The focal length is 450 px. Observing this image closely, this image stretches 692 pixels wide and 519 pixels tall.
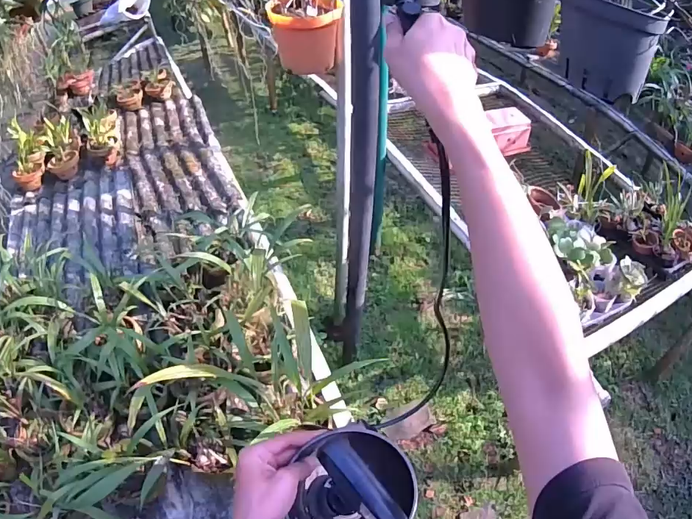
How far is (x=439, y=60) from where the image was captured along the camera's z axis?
0.35 m

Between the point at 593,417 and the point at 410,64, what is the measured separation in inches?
12.36

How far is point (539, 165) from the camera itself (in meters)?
2.74

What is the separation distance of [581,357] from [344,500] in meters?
0.29

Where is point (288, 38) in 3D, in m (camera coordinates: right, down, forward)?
(-0.113, -0.514, 0.955)

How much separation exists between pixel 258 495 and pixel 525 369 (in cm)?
26.3

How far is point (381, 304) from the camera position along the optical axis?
1985 millimetres

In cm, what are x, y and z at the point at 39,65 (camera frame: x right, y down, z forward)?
(-164.6, -115.5, 193.9)

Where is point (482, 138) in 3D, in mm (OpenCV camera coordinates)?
(112, -98, 347)

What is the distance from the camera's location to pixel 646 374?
163.6 cm

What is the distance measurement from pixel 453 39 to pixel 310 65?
2.474 ft

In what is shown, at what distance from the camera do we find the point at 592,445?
26.4 centimetres

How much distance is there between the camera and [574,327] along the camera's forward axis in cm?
32.0

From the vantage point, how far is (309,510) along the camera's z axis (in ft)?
1.43

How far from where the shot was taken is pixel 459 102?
1.143 ft

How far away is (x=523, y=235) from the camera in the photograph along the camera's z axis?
1.093ft
